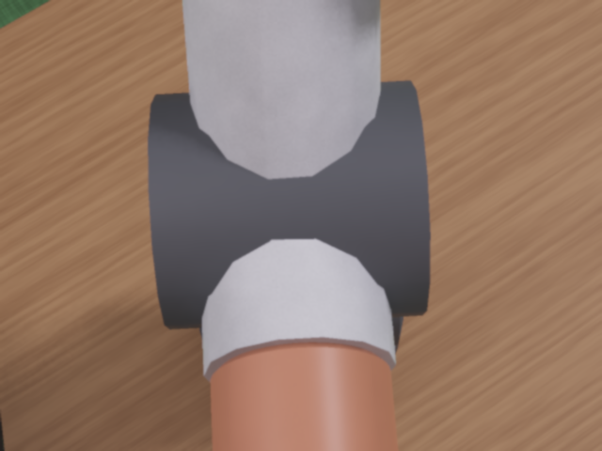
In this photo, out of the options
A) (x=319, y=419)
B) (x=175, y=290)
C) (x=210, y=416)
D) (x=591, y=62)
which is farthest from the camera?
(x=591, y=62)

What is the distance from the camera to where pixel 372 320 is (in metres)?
0.471

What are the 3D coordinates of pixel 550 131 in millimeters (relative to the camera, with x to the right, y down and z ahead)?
(165, -63, 847)

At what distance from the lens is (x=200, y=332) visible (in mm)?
767

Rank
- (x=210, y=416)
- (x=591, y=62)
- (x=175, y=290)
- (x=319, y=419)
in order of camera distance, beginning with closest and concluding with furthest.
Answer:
1. (x=319, y=419)
2. (x=175, y=290)
3. (x=210, y=416)
4. (x=591, y=62)

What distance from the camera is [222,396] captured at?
46.4cm

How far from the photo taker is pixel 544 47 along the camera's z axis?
87.0 cm

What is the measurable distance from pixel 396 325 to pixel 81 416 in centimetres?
22.6

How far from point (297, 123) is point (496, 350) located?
0.373 m

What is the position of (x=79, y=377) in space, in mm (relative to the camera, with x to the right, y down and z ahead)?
(-137, 94, 791)

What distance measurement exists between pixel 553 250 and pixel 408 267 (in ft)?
1.179

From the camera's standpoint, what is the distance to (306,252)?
46.8cm

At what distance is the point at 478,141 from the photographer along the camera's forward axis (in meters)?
0.845

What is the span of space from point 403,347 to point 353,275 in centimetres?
33.1

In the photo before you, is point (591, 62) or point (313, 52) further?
point (591, 62)

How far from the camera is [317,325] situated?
456mm

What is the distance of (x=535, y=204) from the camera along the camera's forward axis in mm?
828

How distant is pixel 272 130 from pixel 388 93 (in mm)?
57

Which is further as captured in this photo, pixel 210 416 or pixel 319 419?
pixel 210 416

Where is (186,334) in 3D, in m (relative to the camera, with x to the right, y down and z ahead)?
(-0.071, 0.068, 0.800)

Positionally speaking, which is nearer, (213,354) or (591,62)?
(213,354)

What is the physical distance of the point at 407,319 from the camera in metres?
0.801

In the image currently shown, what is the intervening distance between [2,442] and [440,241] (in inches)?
11.77
